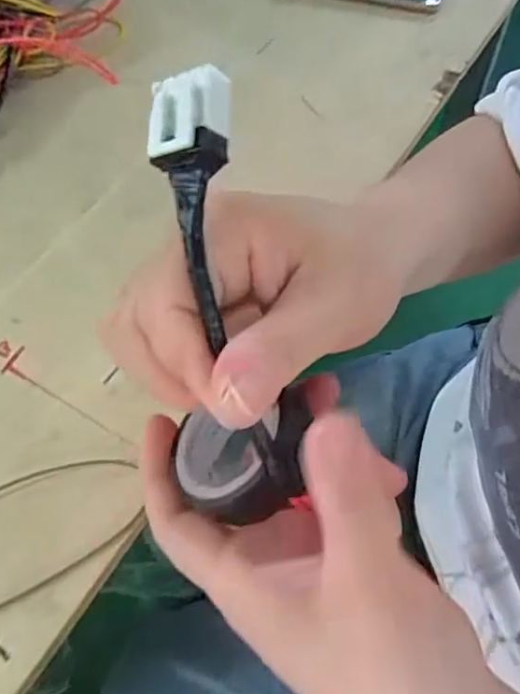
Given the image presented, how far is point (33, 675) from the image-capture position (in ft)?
0.992

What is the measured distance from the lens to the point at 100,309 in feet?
1.295

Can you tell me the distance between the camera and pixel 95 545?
323mm

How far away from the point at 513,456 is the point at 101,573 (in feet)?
0.723

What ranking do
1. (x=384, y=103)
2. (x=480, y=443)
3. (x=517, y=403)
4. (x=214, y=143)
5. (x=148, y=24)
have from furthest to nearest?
(x=148, y=24), (x=384, y=103), (x=480, y=443), (x=517, y=403), (x=214, y=143)

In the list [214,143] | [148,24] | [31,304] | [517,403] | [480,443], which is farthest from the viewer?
[148,24]

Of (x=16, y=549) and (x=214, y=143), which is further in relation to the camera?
(x=16, y=549)

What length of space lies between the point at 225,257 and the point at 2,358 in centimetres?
26.4

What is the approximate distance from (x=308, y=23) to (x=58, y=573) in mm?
493

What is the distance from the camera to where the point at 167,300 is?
165 millimetres

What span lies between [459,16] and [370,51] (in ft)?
0.353

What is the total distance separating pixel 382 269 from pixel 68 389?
0.241 m

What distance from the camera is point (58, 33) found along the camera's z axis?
49.4 cm

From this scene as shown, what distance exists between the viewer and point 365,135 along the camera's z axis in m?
0.465

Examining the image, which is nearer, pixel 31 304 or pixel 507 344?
pixel 507 344

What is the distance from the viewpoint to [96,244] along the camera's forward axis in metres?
0.416

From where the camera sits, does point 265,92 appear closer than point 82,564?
No

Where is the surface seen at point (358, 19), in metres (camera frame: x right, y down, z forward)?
(0.094, -0.313, 0.526)

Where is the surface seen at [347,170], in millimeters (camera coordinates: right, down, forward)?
(73, -145, 457)

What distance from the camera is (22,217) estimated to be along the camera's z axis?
436mm

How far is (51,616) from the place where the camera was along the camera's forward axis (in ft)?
1.023

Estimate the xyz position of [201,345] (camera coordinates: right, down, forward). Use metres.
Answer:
(-0.016, -0.001, 0.166)

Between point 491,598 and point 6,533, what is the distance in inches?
10.54
